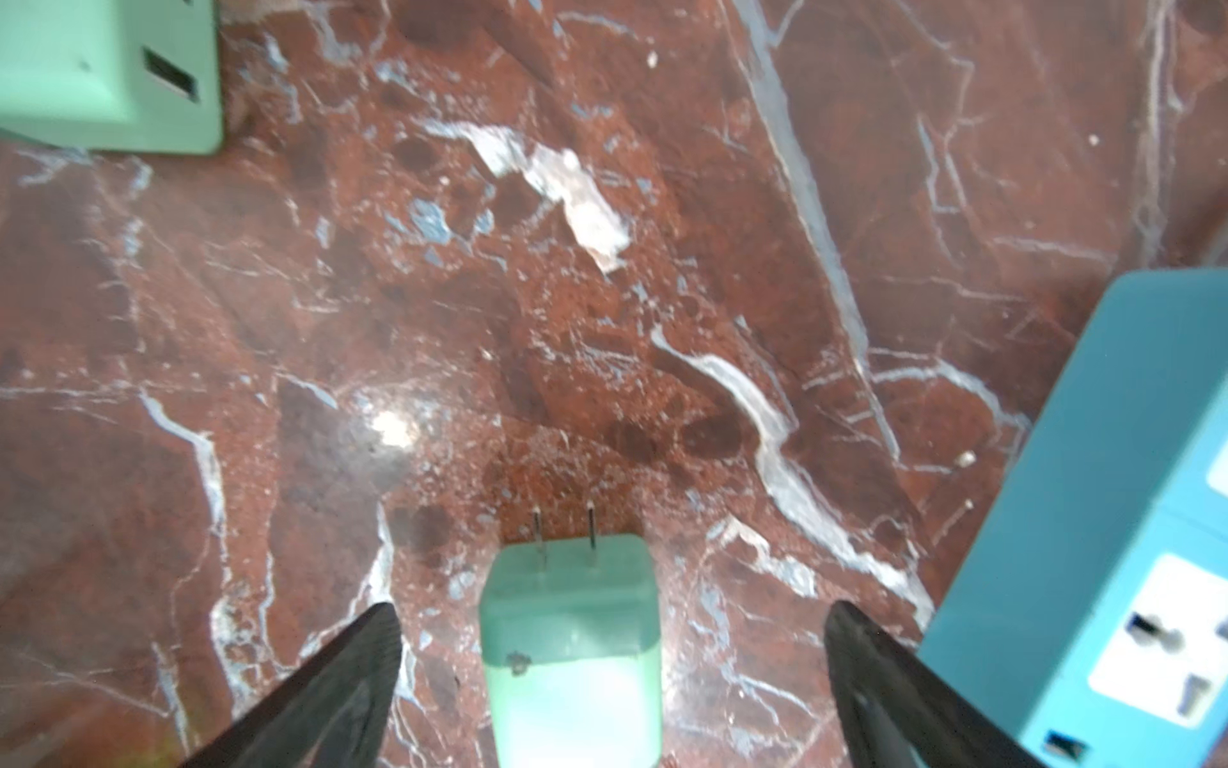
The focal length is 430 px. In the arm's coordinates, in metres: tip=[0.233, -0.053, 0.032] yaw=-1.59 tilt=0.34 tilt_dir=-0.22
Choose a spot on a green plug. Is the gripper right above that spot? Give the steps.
Green plug: at (572, 655)
Going straight down, the gripper lands at: (606, 615)
Offset right in the image ≈ -0.008 m
Offset up in the image ≈ -0.009 m
Image right, in the arm's axes = (cos(yaw), sin(yaw)) = (cos(-1.59), sin(-1.59)) = (-0.019, -1.000)
Image up, in the arm's axes = (-sin(yaw), cos(yaw)) = (1.000, -0.019)
Move = offset right × image right + offset up × image up = -0.008 × (-0.019, -1.000) + (-0.009) × (1.000, -0.019) = (-0.009, 0.008) m
Goal = tip + move = (0.233, -0.053) + (-0.009, 0.008) = (0.224, -0.045) m
Distance to move = √((-0.009)² + 0.008²) = 0.012 m
Lined up (within 0.02 m)? 0.012 < 0.02, so yes
